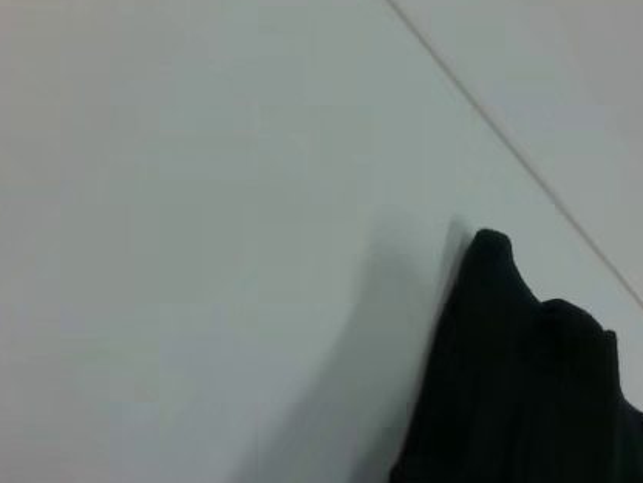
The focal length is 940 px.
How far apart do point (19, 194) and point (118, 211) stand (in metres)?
0.026

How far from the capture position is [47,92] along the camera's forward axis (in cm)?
21.7

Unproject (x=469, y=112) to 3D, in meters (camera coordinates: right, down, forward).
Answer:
(0.057, -0.050, 0.374)

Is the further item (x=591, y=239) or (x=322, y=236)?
(x=591, y=239)

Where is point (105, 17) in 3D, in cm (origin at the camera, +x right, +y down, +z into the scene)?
(-5.6, -5.8, 24.5)

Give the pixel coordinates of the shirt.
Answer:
(535, 448)

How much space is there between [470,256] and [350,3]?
0.101m

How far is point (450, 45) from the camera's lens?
1.264 feet

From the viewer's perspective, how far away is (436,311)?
0.301m

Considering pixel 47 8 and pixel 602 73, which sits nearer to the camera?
pixel 47 8

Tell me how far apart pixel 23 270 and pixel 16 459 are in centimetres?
4.0

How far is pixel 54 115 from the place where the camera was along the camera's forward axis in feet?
0.710

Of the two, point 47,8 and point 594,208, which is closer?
point 47,8

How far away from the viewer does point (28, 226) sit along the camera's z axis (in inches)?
7.75

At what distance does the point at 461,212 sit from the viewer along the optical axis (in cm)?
33.9

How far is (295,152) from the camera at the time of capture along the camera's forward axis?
0.924 feet

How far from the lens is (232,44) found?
11.06 inches

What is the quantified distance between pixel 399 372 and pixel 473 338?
32 millimetres
